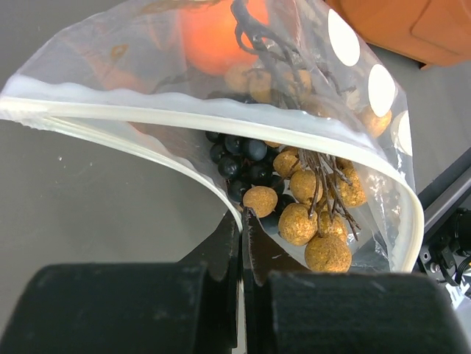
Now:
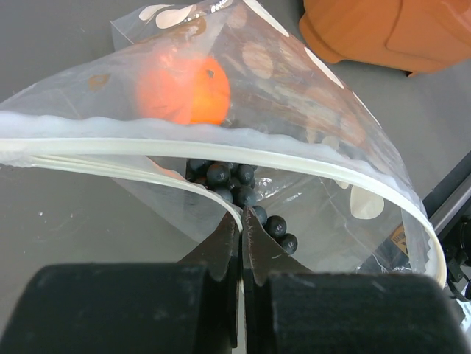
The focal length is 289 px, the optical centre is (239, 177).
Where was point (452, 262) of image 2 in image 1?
[446, 249]
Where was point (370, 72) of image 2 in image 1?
[387, 60]
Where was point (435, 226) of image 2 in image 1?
[433, 215]
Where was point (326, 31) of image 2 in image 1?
[353, 10]
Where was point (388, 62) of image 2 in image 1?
[408, 49]
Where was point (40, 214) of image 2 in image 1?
[60, 159]
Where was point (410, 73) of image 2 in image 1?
[423, 65]
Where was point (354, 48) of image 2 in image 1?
[379, 30]
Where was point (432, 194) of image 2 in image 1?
[431, 185]
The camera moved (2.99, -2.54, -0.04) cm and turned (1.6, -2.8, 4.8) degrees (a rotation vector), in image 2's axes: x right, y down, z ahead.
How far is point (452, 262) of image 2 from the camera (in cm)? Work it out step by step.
Match in image 1: (446, 249)
Lens distortion: small
Corrected for the turn = (446, 249) rotated by (-1.6, 2.8, -4.8) degrees = (476, 242)
Parallax in x = 476 - 452 = 24 px
Pixels from centre = 476 - 239 = 237 px
Depth = (focal length * move right - pixels from centre * move ahead) / parallax = (289 * 2.99 - 237 * (-0.04)) / 24 = (864.11 - (-9.48)) / 24 = 873.59 / 24 = 36.4 cm
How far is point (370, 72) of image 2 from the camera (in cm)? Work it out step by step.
Match in image 1: (387, 60)
Lens distortion: small
Corrected for the turn = (387, 60) rotated by (-1.6, 2.8, -4.8) degrees = (393, 54)
Parallax in x = 393 - 370 = 23 px
Pixels from centre = 393 - 239 = 154 px
Depth = (focal length * move right - pixels from centre * move ahead) / parallax = (289 * 2.99 - 154 * (-0.04)) / 23 = (864.11 - (-6.16)) / 23 = 870.27 / 23 = 37.8 cm
